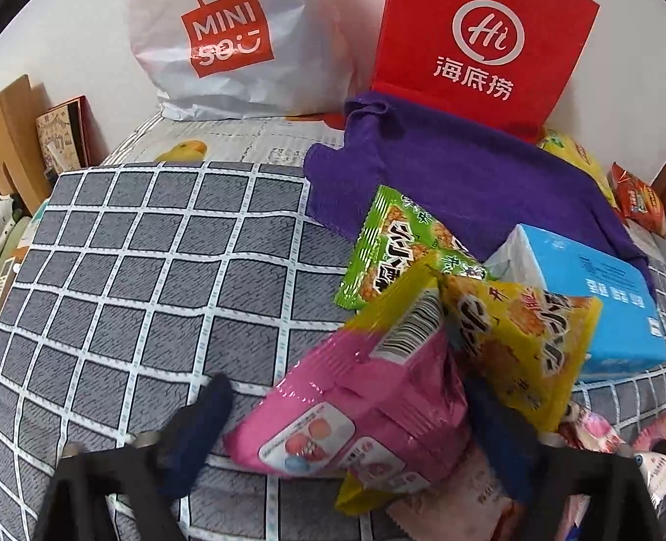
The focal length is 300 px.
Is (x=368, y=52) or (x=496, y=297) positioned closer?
(x=496, y=297)

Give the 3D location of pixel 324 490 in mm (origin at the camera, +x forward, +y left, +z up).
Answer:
(110, 5, -99)

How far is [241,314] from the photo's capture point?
16.1 cm

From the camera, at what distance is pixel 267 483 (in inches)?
4.31

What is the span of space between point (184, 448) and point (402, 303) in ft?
0.268

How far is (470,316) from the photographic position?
0.095 m

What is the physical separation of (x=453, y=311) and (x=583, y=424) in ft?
0.341

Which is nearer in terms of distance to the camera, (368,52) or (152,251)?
(152,251)

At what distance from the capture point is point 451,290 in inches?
3.86

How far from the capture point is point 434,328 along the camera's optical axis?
0.312 feet

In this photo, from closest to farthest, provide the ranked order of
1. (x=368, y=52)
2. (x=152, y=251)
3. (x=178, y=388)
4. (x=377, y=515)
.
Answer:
1. (x=377, y=515)
2. (x=178, y=388)
3. (x=152, y=251)
4. (x=368, y=52)

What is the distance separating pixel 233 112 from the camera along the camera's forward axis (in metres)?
0.305

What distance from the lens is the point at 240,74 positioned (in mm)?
258

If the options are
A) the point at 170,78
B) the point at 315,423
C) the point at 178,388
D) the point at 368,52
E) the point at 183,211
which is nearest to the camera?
the point at 315,423

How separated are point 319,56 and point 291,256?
0.754ft

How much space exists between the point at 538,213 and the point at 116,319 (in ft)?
1.232

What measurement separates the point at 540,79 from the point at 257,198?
0.345m

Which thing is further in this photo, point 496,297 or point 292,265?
point 292,265

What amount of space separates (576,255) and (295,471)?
0.189m

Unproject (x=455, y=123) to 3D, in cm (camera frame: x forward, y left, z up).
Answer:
(30.5, -14.1, 17.7)

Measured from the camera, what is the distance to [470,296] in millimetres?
94

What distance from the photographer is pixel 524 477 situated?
0.170ft

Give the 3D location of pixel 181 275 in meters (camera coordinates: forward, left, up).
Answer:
(0.172, 0.095, -0.002)
